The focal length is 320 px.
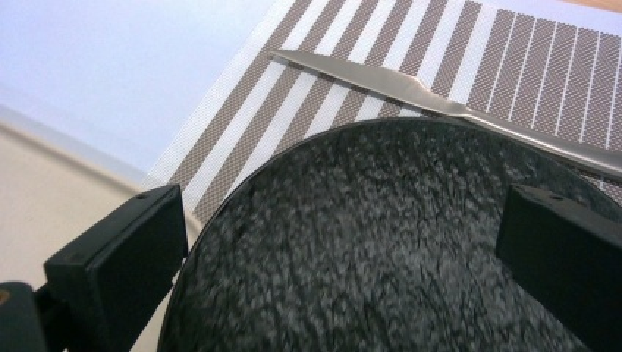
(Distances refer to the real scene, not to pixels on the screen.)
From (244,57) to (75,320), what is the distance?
188mm

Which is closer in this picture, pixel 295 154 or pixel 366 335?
pixel 366 335

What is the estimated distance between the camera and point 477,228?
0.476 feet

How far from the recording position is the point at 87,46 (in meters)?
0.223

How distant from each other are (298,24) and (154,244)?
0.640 ft

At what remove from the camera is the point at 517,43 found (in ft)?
0.681

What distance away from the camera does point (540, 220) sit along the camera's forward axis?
0.255ft

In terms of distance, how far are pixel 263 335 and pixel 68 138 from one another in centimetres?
16.7

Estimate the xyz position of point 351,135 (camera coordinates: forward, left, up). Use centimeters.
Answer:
(15.8, -2.0, 2.0)

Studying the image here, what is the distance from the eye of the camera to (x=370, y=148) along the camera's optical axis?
15.7 cm

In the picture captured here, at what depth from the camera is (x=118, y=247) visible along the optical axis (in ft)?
0.203

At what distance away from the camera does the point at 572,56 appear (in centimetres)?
20.0

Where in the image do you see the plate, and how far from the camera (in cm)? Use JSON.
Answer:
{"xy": [389, 214], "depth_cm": 15.0}

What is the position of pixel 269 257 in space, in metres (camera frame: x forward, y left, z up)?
(0.143, 0.018, -0.037)

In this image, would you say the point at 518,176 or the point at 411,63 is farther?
the point at 411,63

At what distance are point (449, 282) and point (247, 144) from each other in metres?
0.126

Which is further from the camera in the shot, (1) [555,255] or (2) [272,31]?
(2) [272,31]

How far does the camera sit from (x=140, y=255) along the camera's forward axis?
0.069 metres
